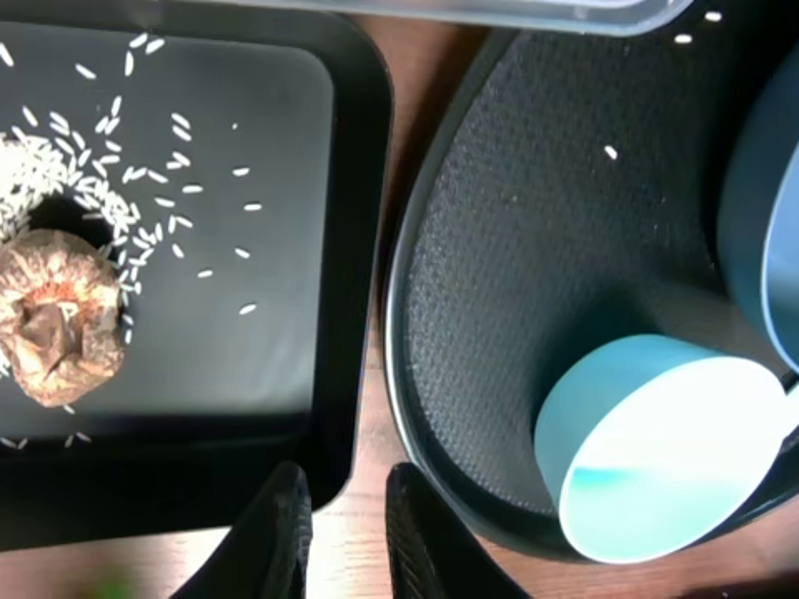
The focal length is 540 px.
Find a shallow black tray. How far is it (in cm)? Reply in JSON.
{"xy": [228, 400], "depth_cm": 23.8}
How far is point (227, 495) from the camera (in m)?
0.229
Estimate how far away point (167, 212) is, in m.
0.196
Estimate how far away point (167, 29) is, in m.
0.171
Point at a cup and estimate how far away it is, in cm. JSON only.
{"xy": [668, 418], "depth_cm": 28.4}
